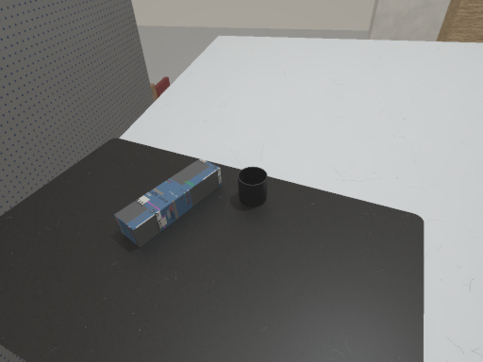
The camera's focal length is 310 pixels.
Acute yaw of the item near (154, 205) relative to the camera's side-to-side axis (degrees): 51
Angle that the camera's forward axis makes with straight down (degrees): 50
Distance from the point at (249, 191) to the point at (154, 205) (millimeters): 126
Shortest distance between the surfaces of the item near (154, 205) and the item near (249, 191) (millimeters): 35
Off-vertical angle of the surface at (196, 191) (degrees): 1
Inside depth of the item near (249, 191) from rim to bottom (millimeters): 36
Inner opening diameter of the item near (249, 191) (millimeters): 39
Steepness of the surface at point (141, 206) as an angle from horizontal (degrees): 0
